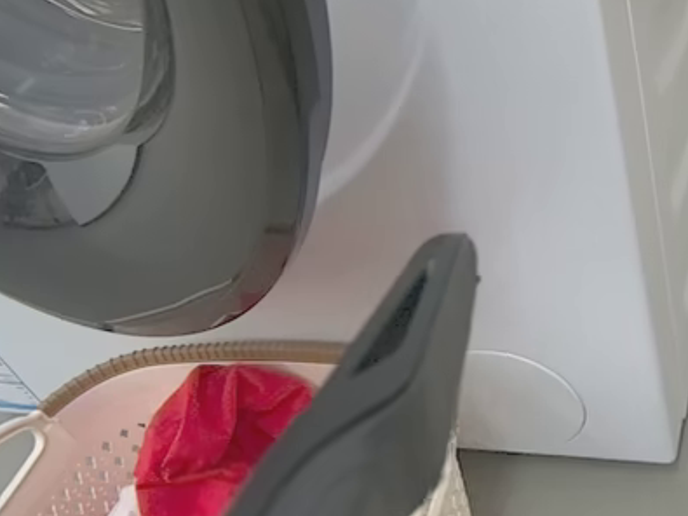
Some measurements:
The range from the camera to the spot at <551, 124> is 16.0 inches.
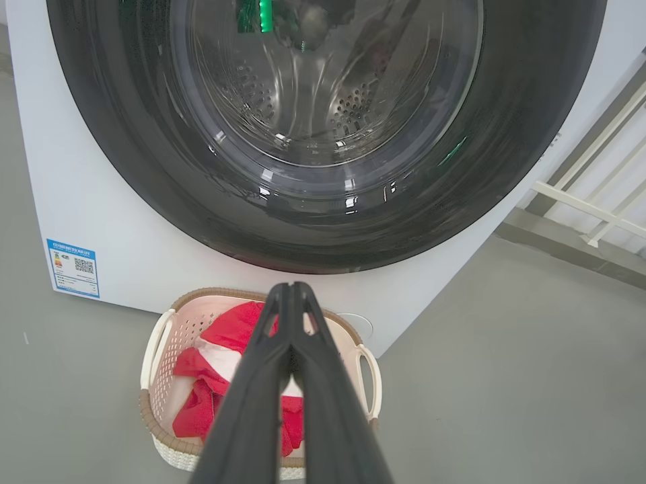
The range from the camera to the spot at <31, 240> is 20.3 inches.
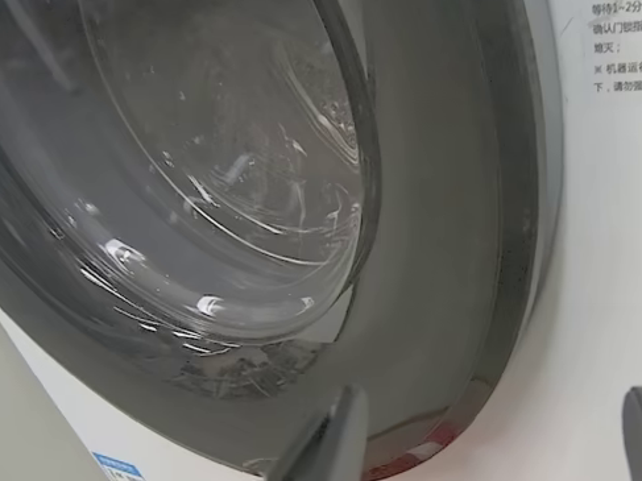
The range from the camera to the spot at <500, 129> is 9.3 inches.
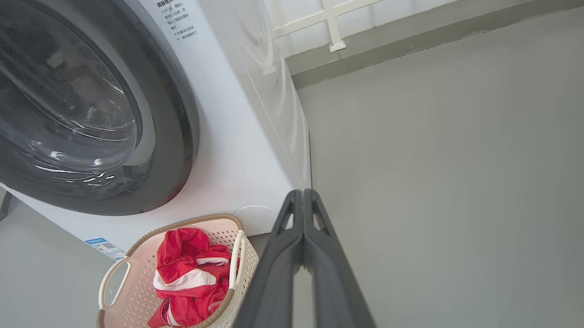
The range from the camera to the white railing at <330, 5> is 42.9 inches.
